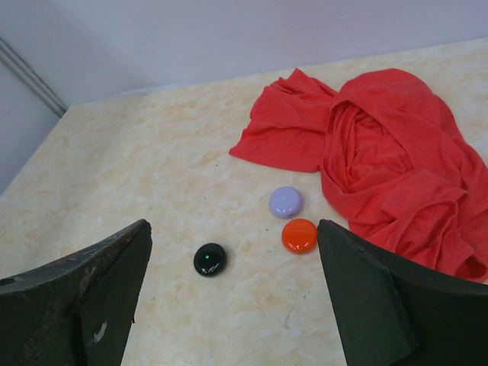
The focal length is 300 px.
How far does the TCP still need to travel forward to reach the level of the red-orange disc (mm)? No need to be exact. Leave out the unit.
123

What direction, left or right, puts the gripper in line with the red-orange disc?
right

